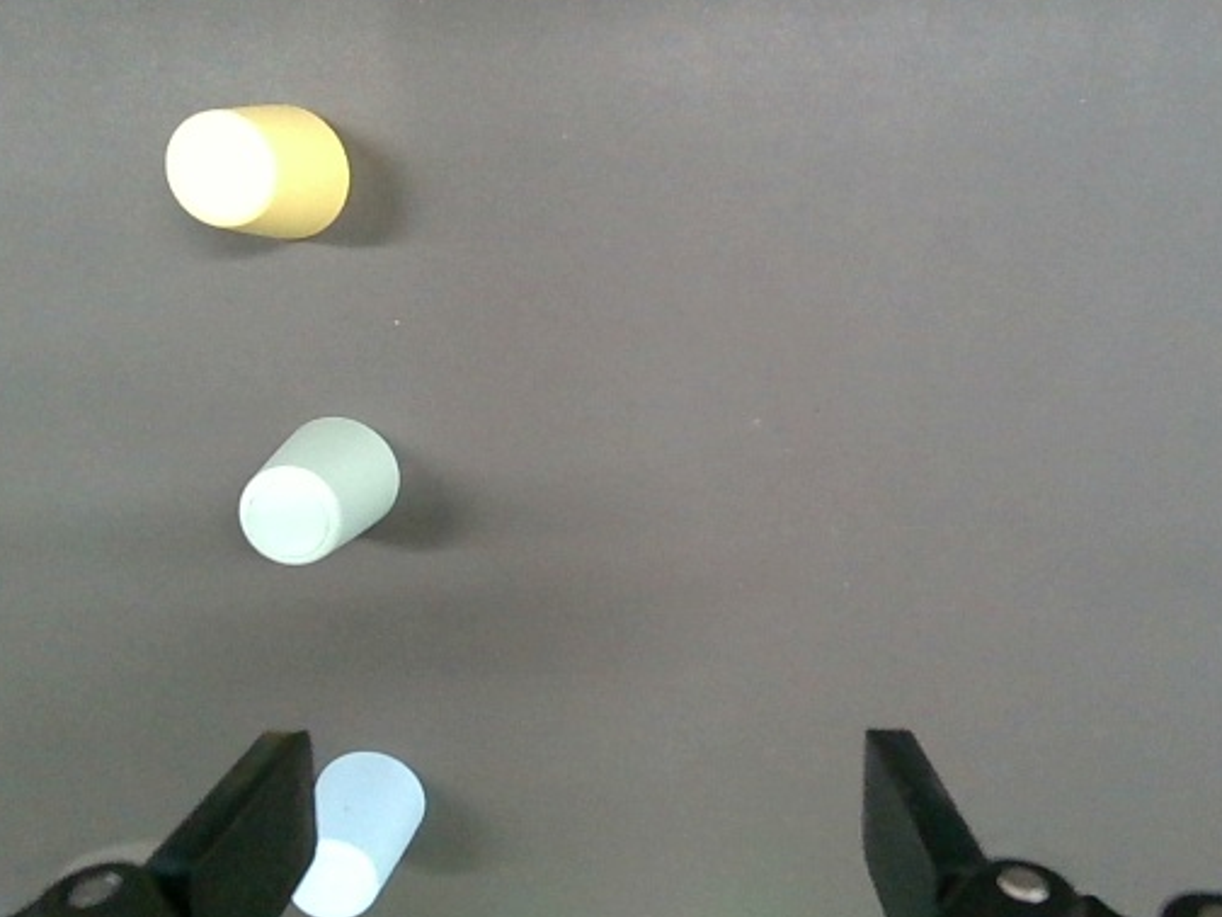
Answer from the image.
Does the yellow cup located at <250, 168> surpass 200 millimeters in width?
no
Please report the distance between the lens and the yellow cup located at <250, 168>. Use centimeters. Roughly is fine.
46 centimeters
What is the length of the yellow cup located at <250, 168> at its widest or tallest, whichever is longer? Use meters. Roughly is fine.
0.10 meters
